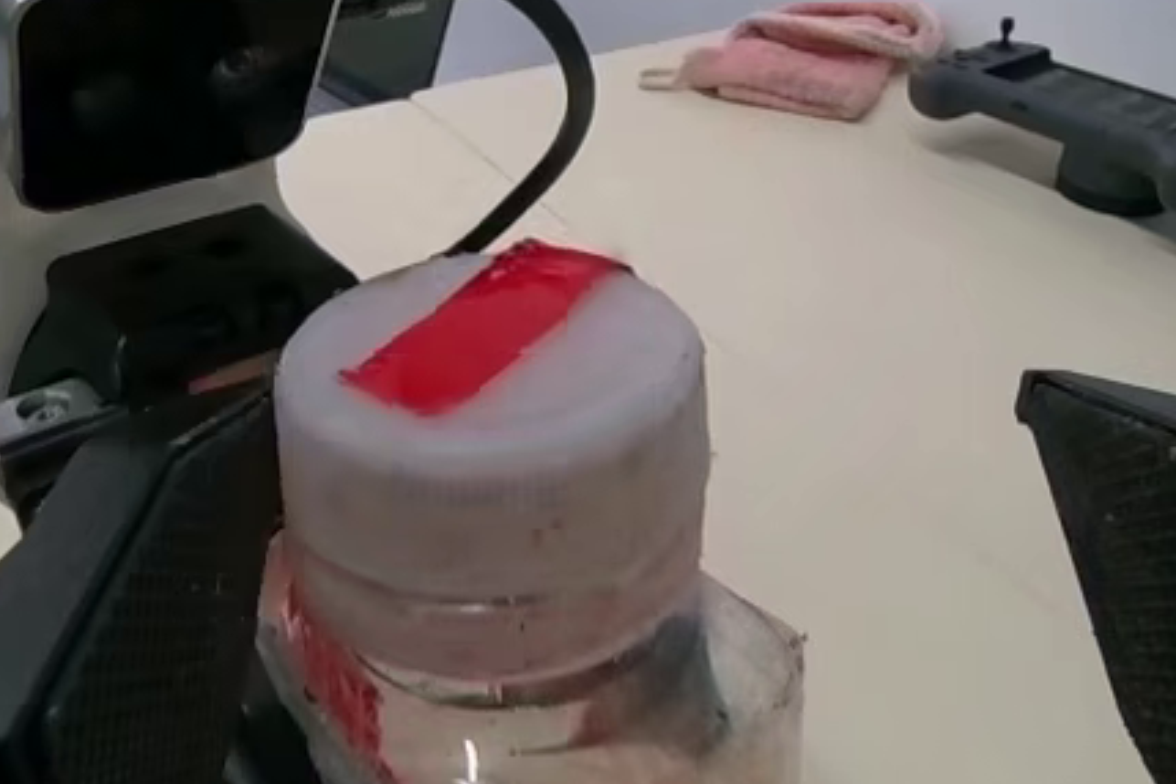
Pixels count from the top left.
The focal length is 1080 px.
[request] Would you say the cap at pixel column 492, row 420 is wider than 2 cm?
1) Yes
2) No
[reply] 1
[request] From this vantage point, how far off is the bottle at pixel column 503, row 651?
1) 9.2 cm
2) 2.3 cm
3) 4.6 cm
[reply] 1
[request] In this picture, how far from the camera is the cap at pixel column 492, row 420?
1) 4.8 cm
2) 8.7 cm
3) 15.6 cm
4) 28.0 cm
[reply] 2
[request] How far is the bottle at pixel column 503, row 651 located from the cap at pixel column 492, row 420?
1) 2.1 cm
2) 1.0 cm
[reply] 1
